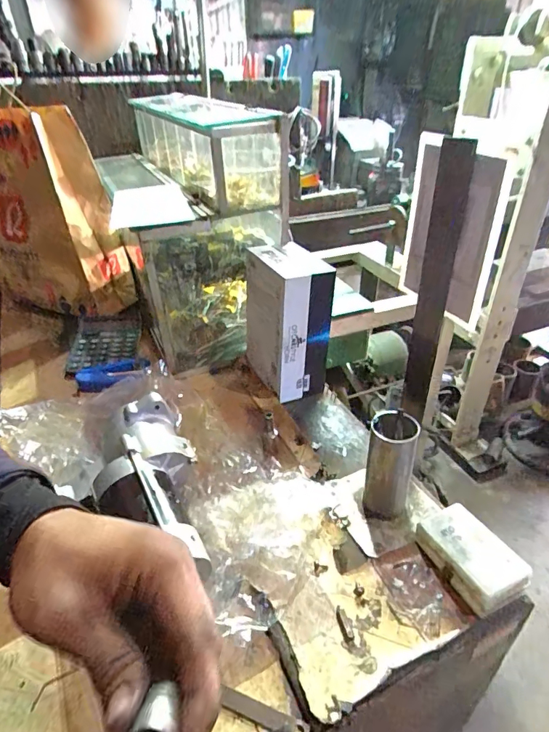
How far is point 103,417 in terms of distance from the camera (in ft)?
2.035

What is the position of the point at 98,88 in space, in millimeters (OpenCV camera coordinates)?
(-446, -702, 1138)

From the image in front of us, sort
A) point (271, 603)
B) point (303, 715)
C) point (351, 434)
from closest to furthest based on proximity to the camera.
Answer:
point (303, 715) < point (271, 603) < point (351, 434)

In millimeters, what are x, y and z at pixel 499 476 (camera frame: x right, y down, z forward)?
(857, 418, 1707)

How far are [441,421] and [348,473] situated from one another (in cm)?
133.6

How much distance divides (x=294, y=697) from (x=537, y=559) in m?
1.376

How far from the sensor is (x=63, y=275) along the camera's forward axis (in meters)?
0.904

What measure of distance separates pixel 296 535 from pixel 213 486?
11.9 centimetres

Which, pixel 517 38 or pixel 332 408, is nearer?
pixel 332 408

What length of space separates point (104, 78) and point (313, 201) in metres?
0.736

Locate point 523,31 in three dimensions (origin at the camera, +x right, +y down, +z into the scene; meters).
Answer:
(0.644, -0.866, 1.164)

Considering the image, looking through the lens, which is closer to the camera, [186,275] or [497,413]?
[186,275]

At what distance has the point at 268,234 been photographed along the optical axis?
31.73 inches

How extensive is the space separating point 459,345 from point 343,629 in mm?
2006

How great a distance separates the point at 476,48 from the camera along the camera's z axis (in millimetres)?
1205

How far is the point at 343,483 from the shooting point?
23.00 inches

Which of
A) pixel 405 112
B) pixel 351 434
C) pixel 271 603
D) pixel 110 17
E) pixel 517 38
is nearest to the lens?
pixel 271 603

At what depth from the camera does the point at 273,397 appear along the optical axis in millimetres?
716

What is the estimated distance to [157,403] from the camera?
0.549 meters

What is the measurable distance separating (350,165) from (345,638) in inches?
71.72

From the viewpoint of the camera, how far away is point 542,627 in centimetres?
125.9

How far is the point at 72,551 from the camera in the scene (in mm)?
228
